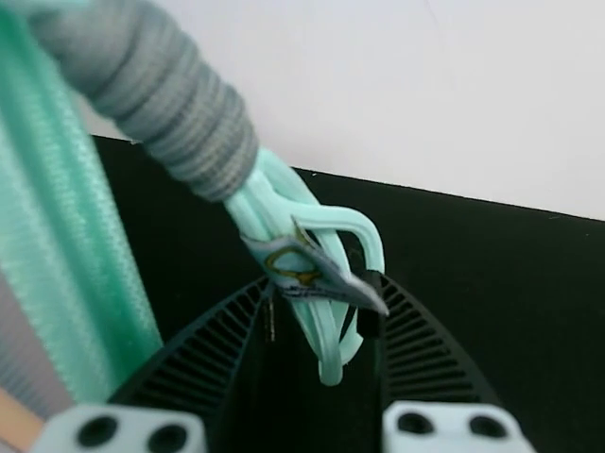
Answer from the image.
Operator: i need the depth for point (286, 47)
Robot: 28.5 centimetres
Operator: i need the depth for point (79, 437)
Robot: 7.1 centimetres
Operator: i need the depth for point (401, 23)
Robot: 26.0 centimetres
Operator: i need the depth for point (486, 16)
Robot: 24.4 centimetres
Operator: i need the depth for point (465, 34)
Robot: 25.2 centimetres
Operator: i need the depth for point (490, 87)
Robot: 26.3 centimetres
